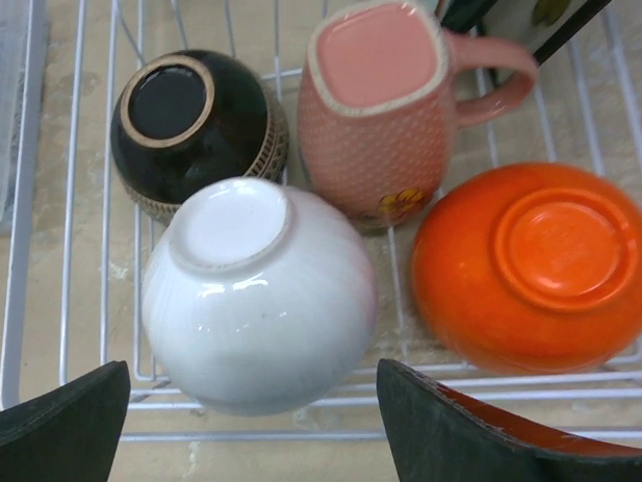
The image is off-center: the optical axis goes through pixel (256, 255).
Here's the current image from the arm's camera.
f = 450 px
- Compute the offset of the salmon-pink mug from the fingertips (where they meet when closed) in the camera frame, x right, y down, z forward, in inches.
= (1.9, -3.5, 0.9)
